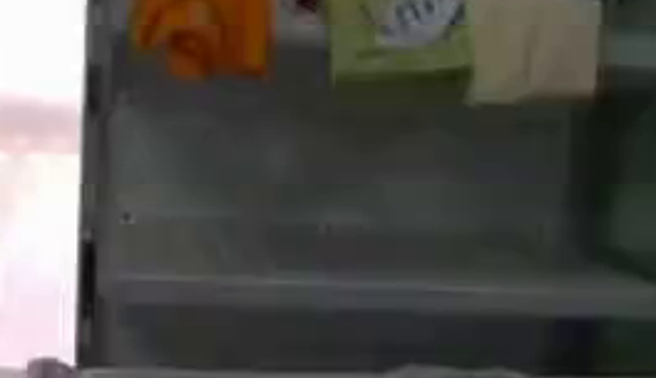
<question>How far does the spot at (105, 50) lie from the point of view of this shot? Use metres.</question>
<answer>1.4</answer>
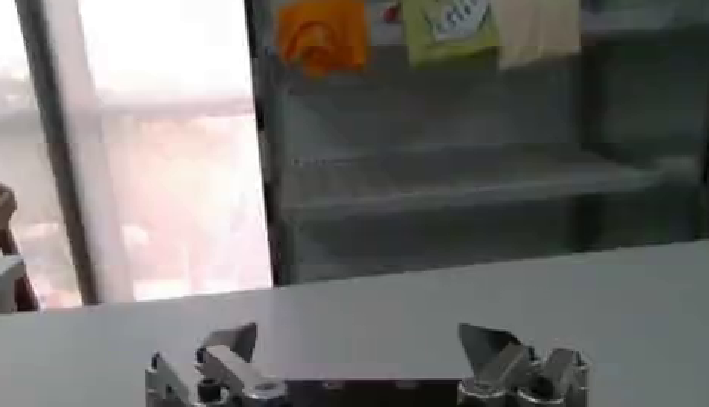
<question>How far does the spot at (70, 107) lie from the point of view of this shot? Use metres.</question>
<answer>1.6</answer>
